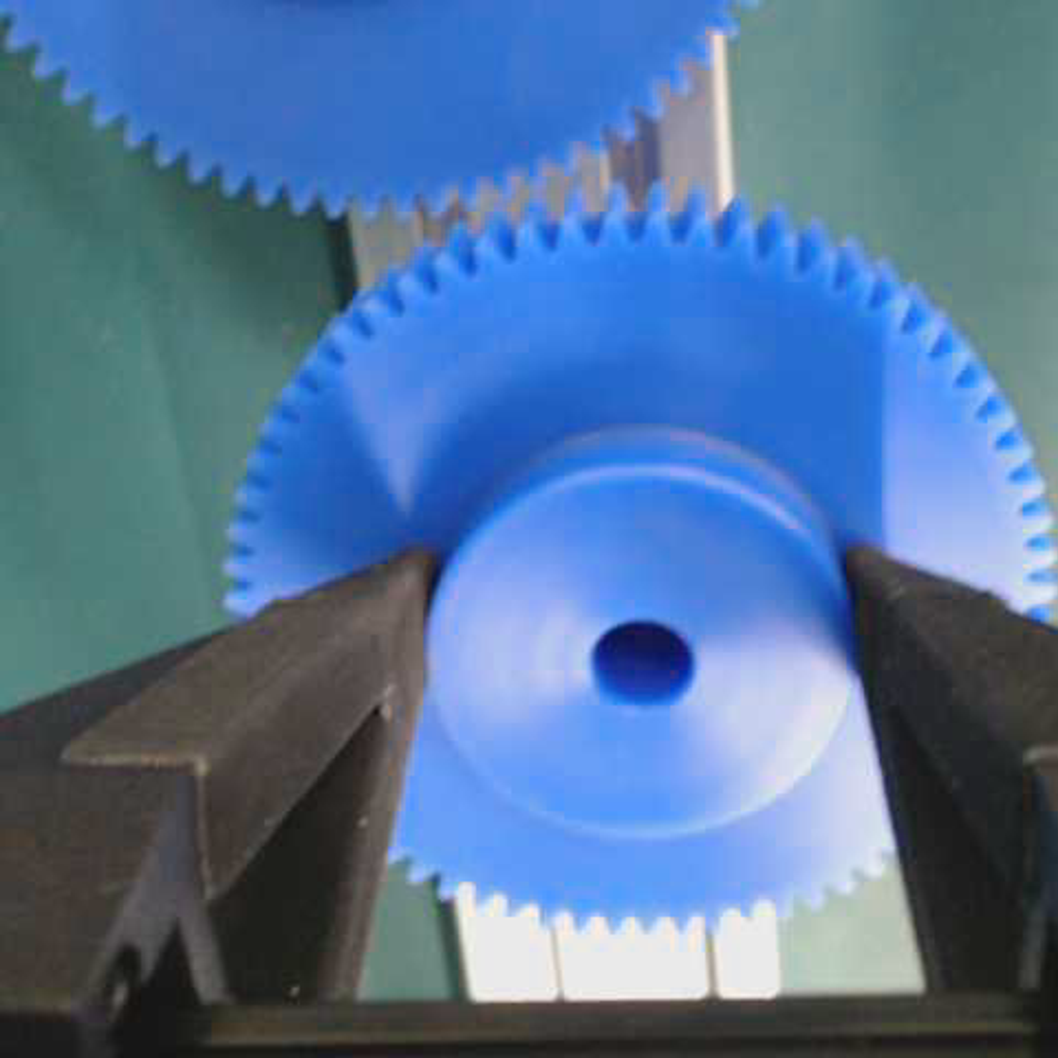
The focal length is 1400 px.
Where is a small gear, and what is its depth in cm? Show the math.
Location: (640, 419)
Edge pixels: (447, 246), (862, 870)
Apparent size = √((862 − 447)² + (870 − 246)²) = 749 px
Actual size ≈ 9.4 cm
Depth = focal length × actual size / apparent size = 1400 × 9.4 / 749 = 17.6 cm
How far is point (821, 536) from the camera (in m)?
0.162
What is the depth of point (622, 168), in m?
0.227
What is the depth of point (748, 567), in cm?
15.9
